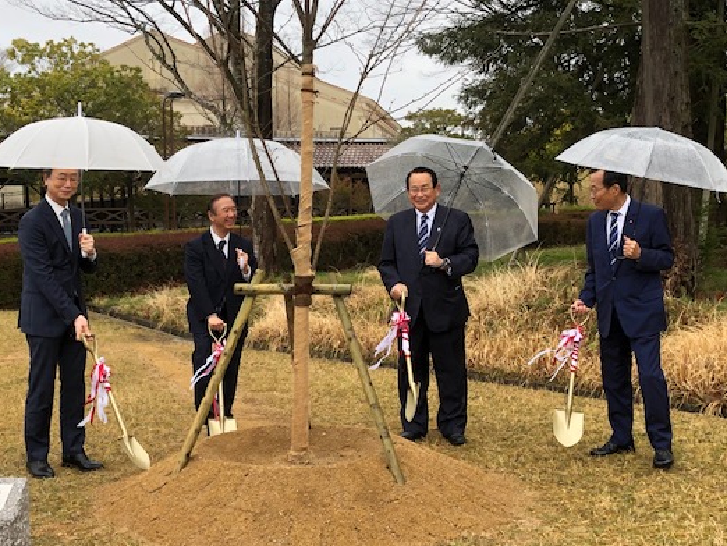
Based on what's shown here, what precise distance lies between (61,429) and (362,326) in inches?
211

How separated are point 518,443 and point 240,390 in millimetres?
2891

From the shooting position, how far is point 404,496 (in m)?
4.55

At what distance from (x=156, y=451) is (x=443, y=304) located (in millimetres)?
2051

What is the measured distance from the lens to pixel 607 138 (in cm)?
580

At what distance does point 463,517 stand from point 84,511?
6.09 feet

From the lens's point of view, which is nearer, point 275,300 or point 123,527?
point 123,527

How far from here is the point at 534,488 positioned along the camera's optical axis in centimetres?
526

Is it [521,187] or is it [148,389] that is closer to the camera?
[521,187]

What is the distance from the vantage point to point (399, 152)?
677 cm

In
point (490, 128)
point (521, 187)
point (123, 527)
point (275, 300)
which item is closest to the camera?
point (123, 527)

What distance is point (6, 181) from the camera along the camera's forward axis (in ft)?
119

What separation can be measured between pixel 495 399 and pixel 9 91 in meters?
27.5

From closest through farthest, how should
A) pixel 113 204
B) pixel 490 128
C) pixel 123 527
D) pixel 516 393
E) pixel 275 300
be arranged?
pixel 123 527
pixel 516 393
pixel 275 300
pixel 490 128
pixel 113 204

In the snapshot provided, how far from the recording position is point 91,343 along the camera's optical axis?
18.4ft

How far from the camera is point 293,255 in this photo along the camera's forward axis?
476 centimetres

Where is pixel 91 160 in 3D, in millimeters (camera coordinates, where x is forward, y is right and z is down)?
(5784, -1606, -662)

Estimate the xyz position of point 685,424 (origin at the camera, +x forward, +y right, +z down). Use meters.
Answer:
(6.91, 2.24, 1.05)

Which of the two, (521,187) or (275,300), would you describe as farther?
(275,300)

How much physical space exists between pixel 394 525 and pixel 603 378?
2.11 metres

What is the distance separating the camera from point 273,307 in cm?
1166

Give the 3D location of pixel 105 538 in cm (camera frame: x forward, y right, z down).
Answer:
(439, -116, 119)

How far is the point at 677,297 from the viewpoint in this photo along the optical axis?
11269mm
